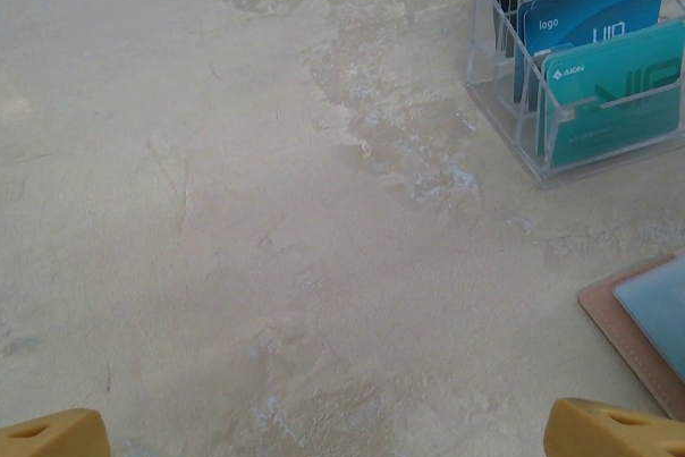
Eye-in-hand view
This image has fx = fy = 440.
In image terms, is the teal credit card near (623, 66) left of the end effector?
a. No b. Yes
a.
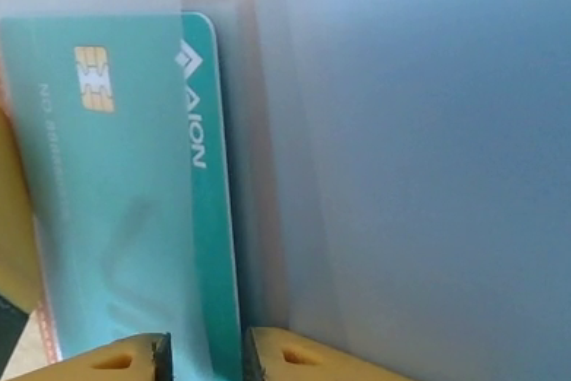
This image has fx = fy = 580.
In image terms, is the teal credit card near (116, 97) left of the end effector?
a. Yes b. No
a.
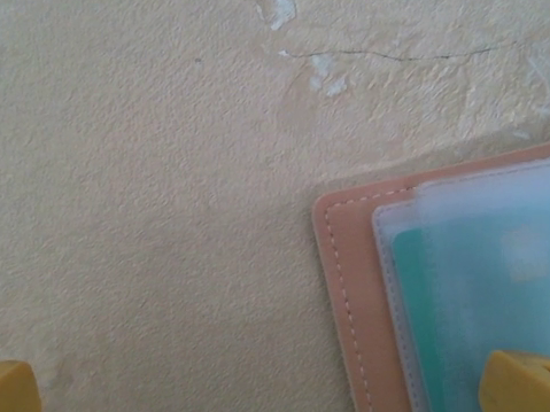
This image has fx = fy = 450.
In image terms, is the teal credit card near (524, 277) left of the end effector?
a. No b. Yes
a.
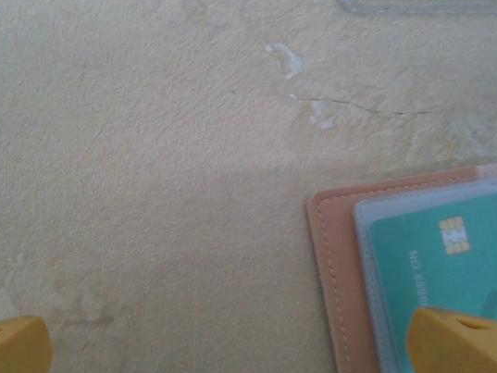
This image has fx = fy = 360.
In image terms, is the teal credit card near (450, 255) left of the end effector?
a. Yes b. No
b.
